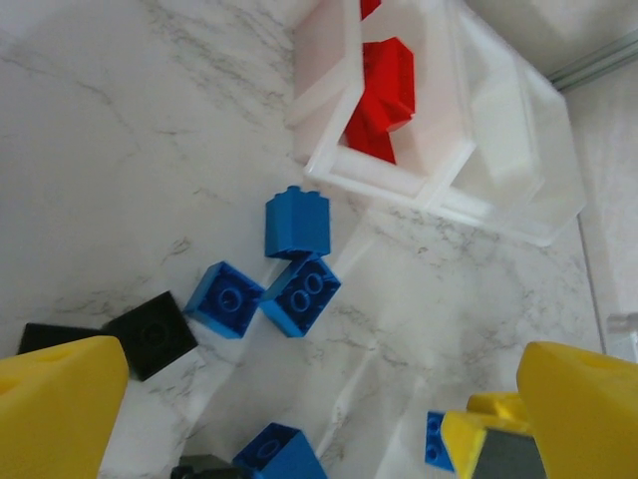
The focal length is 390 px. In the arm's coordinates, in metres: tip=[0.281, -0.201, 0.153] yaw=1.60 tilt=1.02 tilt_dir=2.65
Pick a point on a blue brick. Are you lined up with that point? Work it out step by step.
Blue brick: pixel (224, 299)
Spot straight below the gripper: (162, 358)
Error right in the picture ≈ 0.031 m
Error up in the picture ≈ 0.032 m
Picture right, in the arm's axes = (cos(yaw), sin(yaw)) = (cos(1.60), sin(1.60)) = (-0.029, 1.000)
Picture up, in the arm's axes = (-sin(yaw), cos(yaw)) = (-1.000, -0.029)
Move = error right × picture right + error up × picture up = 0.031 × (-0.029, 1.000) + 0.032 × (-1.000, -0.029) = (-0.033, 0.030) m
New position = tip + move = (0.281, -0.201) + (-0.033, 0.030) = (0.248, -0.171) m
Distance to move = √((-0.033)² + 0.030²) = 0.045 m
Lined up (within 0.02 m)? 0.045 ≥ 0.02, so no
